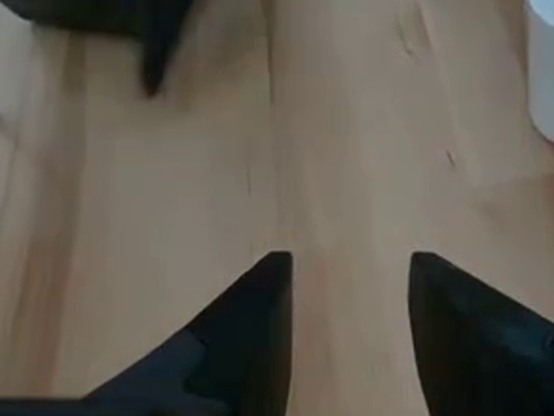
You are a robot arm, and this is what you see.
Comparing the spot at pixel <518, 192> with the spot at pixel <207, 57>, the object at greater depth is the spot at pixel <207, 57>.
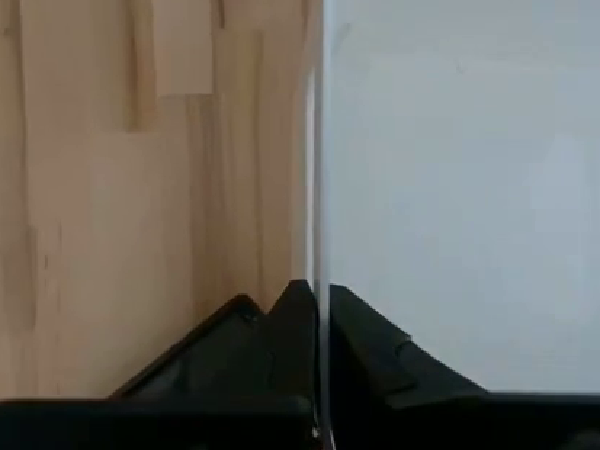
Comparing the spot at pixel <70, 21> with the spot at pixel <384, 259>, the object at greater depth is the spot at pixel <70, 21>.
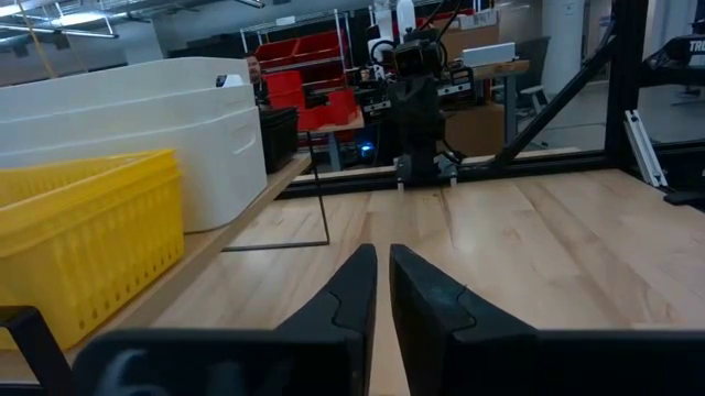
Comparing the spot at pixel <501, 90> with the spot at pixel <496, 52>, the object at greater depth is the spot at pixel <501, 90>.
